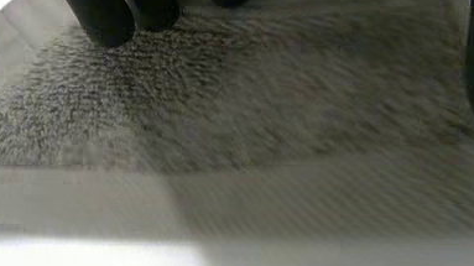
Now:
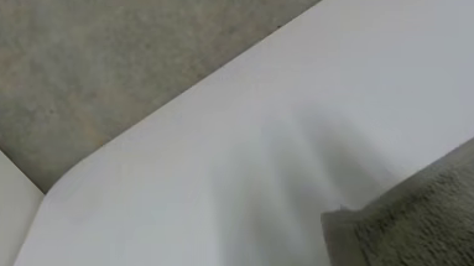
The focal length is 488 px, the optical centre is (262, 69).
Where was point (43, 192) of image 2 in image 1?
out of view
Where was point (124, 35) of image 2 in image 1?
out of view
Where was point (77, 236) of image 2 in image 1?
out of view
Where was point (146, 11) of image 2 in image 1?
out of view
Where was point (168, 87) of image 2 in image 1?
out of view
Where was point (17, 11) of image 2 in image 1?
out of view
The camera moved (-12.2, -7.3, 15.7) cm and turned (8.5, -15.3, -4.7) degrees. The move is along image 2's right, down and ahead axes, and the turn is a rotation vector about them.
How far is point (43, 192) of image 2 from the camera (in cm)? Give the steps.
Same point in image 1: out of view, so can't triangulate
Depth ≈ 57.0 cm
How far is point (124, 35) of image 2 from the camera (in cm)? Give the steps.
Same point in image 1: out of view, so can't triangulate
Depth ≈ 53.5 cm
